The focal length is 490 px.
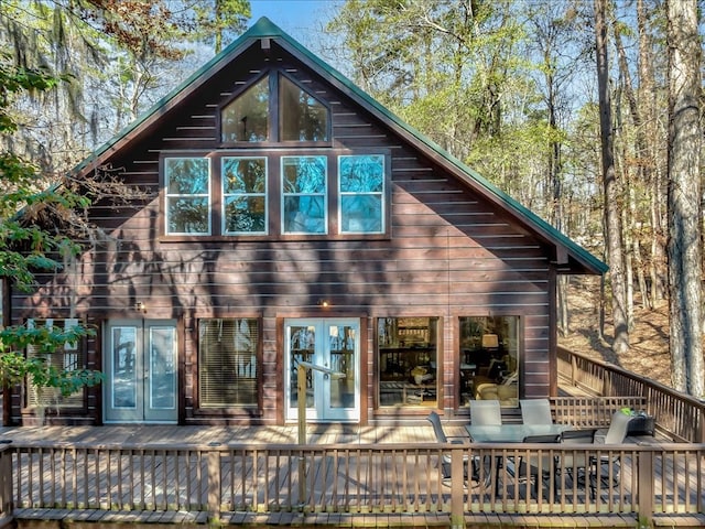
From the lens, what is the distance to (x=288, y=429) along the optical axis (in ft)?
27.9

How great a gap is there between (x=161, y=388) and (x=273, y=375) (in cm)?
210

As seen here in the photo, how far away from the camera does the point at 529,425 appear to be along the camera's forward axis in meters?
6.85

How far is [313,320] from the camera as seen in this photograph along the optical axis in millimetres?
8773

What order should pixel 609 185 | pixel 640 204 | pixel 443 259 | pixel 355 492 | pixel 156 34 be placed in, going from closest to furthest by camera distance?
pixel 355 492
pixel 443 259
pixel 156 34
pixel 609 185
pixel 640 204

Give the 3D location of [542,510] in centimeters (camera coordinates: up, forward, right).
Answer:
(-264, 525, 204)

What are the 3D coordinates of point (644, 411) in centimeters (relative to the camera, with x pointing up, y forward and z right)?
(-254, 844, 505)

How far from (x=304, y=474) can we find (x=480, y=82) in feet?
44.6

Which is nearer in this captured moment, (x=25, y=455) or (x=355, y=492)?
(x=355, y=492)

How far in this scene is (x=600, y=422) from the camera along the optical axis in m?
8.27

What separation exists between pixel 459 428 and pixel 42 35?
9.13 meters

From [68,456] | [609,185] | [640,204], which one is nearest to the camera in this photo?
[68,456]

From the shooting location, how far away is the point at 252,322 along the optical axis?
879 centimetres

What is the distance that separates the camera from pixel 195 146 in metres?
8.71

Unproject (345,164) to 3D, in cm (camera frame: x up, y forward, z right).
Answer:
(177, 867, -13)

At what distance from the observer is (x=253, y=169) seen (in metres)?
8.73

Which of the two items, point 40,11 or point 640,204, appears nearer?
point 40,11

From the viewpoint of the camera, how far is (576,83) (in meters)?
20.0

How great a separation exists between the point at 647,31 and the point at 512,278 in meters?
12.7

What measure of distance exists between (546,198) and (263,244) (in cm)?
1567

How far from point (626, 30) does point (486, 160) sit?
20.2ft

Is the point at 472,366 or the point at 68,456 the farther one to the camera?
the point at 472,366

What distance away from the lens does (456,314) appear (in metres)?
8.62
